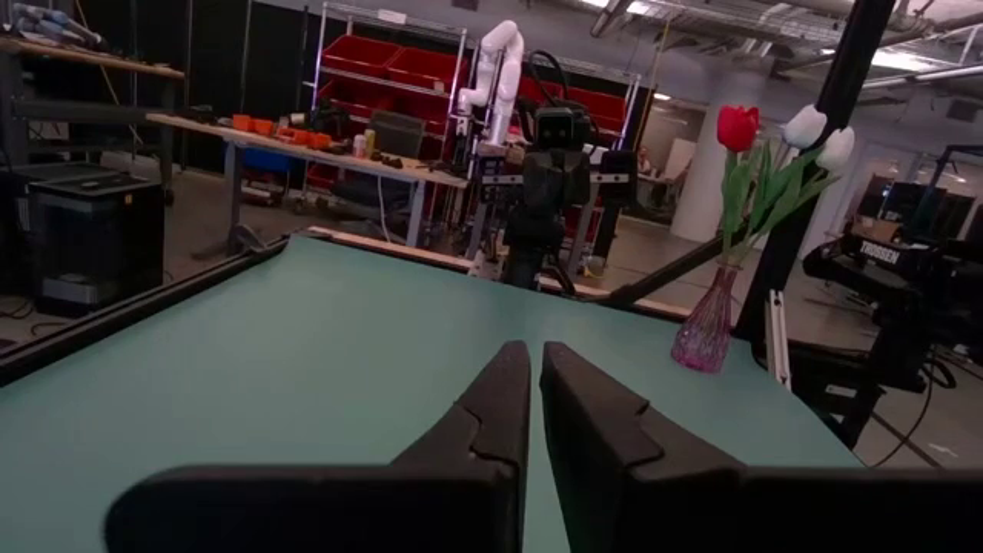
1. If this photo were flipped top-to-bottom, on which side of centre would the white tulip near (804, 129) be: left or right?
right
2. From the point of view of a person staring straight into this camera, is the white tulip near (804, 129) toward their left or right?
left
